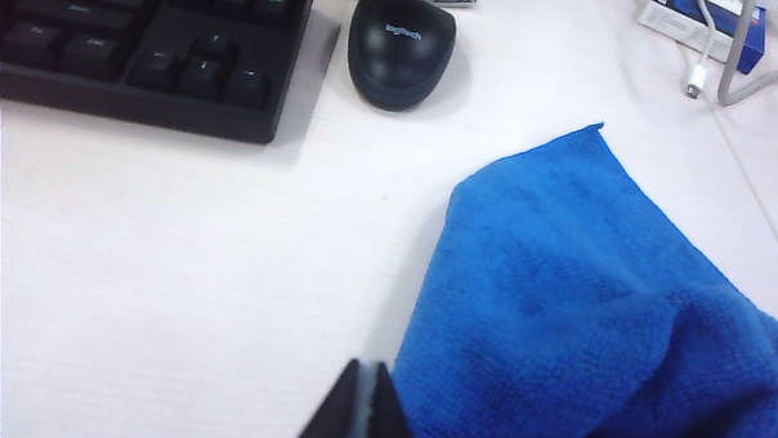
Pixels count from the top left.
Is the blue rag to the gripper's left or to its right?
Right.
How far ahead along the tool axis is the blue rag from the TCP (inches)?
2.7 inches.
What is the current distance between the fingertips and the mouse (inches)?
9.6 inches.
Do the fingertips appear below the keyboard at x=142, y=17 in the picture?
Yes.
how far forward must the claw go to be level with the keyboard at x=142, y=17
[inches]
8.1 inches.
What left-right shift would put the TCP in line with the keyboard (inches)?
Left: 5.0 inches.
